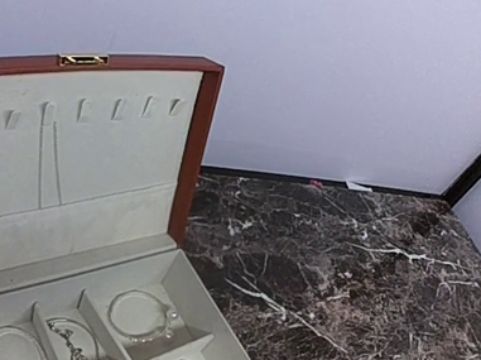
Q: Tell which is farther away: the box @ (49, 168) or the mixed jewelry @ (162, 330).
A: mixed jewelry
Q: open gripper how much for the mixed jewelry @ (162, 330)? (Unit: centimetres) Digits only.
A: 6.6
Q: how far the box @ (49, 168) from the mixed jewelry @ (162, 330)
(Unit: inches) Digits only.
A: 7.5
